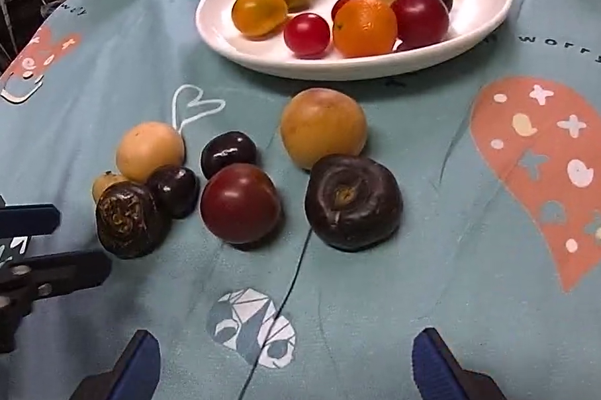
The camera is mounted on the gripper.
In a mirrored copy of the camera image, which side of the tan fruit near (322, 129) would the speckled dark fruit near (127, 221) appear on: right or left? right
After a quarter turn clockwise of the image, which of the tan fruit near (322, 129) or the speckled dark fruit near (127, 221) lies closer to the right edge? the tan fruit
Would the teal printed cloth near (559, 327) get closer to the centre if the camera's view shifted left? no
Suppose a gust pushed the speckled dark fruit near (127, 221) leftward in the camera's view. Would that bring it nearer to the red plum side to side? no
If the robot kept only the right half of the image, would the part of the teal printed cloth near (559, 327) still be visible? yes
